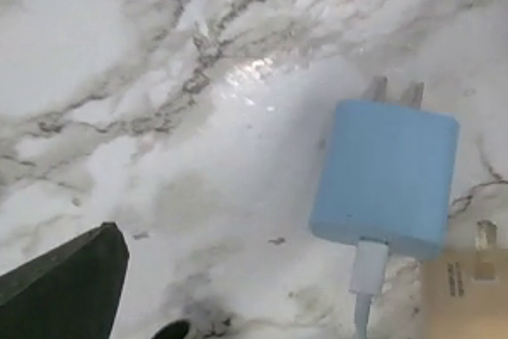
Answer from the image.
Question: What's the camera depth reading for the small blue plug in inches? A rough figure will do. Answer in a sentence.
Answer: It's about 8 inches away.

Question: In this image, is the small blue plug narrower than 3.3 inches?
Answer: Yes.

